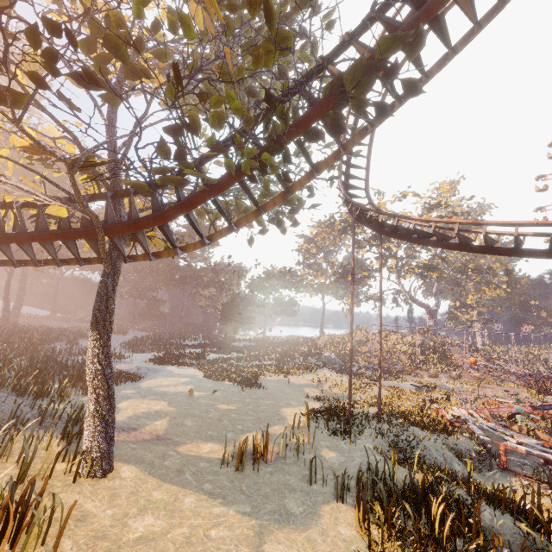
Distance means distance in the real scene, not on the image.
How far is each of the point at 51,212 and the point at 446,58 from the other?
11.3 m

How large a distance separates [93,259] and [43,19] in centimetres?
783

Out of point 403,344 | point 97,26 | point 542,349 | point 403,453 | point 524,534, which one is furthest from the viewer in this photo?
point 542,349

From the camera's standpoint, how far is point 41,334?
32.2 m

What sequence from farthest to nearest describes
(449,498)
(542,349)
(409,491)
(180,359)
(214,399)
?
(542,349) > (180,359) > (214,399) > (409,491) > (449,498)

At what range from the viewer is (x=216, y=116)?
5441 mm

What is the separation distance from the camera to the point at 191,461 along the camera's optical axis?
31.9 ft

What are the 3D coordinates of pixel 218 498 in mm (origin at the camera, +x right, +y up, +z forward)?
(-1619, -6292, 7789)

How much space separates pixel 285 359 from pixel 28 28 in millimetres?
33196

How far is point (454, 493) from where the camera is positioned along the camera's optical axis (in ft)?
26.3

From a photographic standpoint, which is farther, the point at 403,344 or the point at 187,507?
the point at 403,344

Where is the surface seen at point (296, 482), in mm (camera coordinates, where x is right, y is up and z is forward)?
(670, -6824, 9117)

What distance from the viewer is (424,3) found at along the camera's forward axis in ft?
22.1

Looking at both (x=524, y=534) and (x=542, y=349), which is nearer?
(x=524, y=534)

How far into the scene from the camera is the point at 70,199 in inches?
362

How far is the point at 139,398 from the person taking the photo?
52.5 feet

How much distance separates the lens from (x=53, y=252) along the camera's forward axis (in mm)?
9430

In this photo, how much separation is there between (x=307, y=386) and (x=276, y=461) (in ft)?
42.9

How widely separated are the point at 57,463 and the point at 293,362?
87.3ft

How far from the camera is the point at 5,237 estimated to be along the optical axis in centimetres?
891

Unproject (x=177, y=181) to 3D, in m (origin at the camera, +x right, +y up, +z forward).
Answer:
(-2.72, 2.60, 7.59)

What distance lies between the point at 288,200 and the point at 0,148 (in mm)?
43533

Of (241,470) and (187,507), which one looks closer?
(187,507)
